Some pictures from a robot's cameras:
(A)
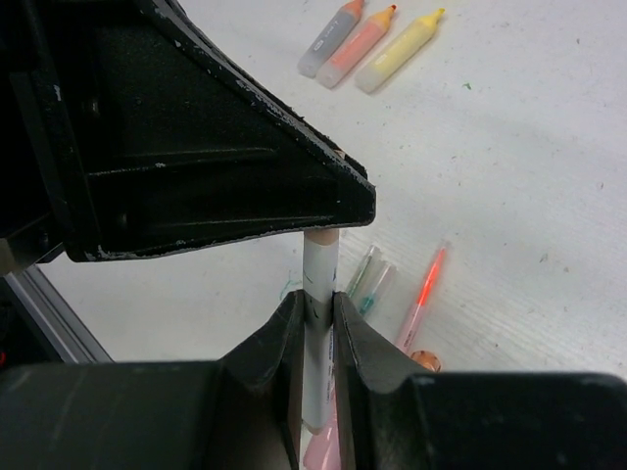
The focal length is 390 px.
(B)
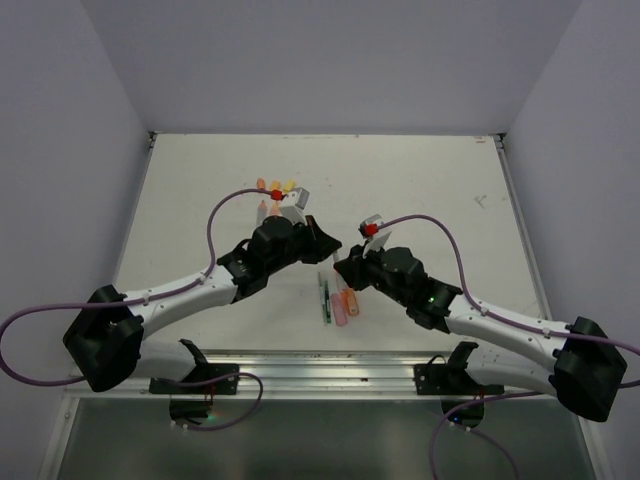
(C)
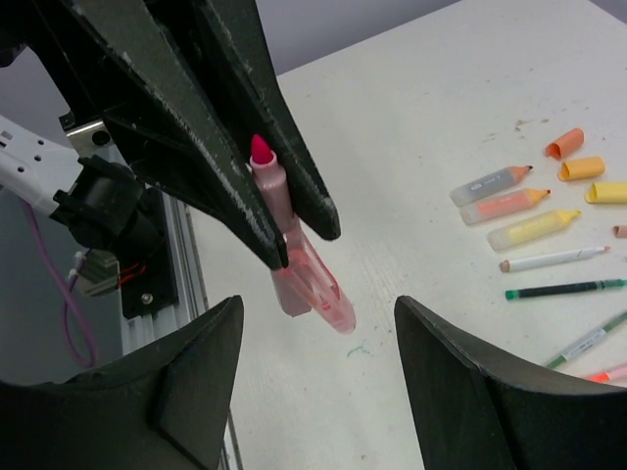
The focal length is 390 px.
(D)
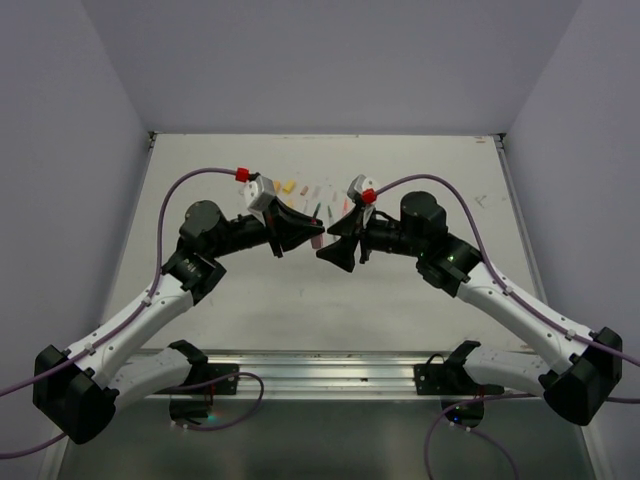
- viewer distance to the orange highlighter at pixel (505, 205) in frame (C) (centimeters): 44
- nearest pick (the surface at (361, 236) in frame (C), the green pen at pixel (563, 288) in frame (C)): green pen at pixel (563, 288) in frame (C)
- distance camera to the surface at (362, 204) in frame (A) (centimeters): 12
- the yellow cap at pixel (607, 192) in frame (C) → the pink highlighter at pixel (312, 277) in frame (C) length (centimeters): 44
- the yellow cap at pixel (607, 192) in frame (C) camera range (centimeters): 42
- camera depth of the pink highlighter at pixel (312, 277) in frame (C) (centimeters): 13
